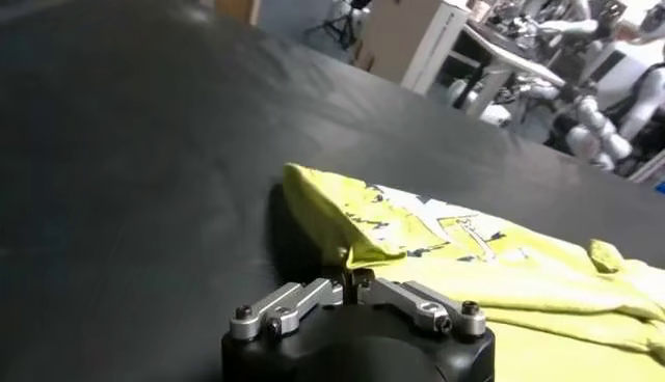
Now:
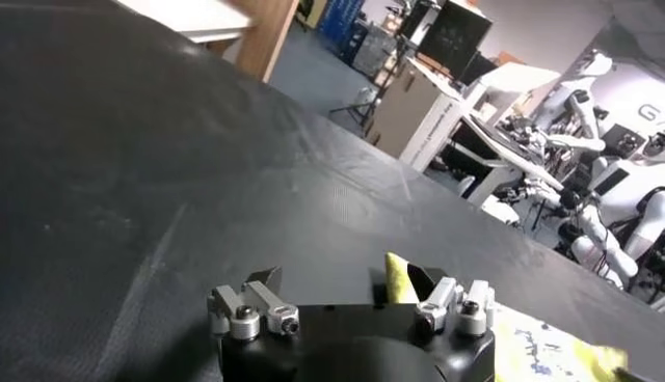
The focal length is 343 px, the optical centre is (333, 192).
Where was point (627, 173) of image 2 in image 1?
[623, 55]
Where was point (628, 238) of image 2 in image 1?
[620, 119]
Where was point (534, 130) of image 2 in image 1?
[524, 20]
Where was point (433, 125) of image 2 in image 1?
[435, 40]
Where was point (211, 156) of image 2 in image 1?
[291, 148]
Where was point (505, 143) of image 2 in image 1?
[504, 45]
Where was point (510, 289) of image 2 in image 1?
[563, 211]
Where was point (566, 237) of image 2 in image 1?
[563, 129]
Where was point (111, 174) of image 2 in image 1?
[231, 200]
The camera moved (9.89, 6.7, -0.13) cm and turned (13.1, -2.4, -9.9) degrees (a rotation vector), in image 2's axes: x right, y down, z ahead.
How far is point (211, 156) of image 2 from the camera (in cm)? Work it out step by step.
Same point in image 1: (291, 148)
Lens distortion: small
Corrected for the turn = (291, 148) rotated by (-13.1, 2.4, 9.9) degrees = (307, 221)
Parallax in x = 307 − 211 = 96 px
Pixels from centre = 307 − 333 = -26 px
Depth = (focal length × move right − pixels from centre × move ahead) / parallax = (343 × 9.89 − (-26) × (-0.13)) / 96 = (3392.27 − 3.38) / 96 = 3388.89 / 96 = 35.3 cm
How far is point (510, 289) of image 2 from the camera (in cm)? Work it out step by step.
Same point in image 1: (563, 211)
Lens distortion: small
Corrected for the turn = (563, 211) rotated by (-13.1, 2.4, 9.9) degrees = (584, 339)
Parallax in x = 584 − 510 = 74 px
Pixels from centre = 584 − 333 = 251 px
Depth = (focal length × move right − pixels from centre × move ahead) / parallax = (343 × 9.89 − 251 × (-0.13)) / 74 = (3392.27 − (-32.63)) / 74 = 3424.9 / 74 = 46.3 cm
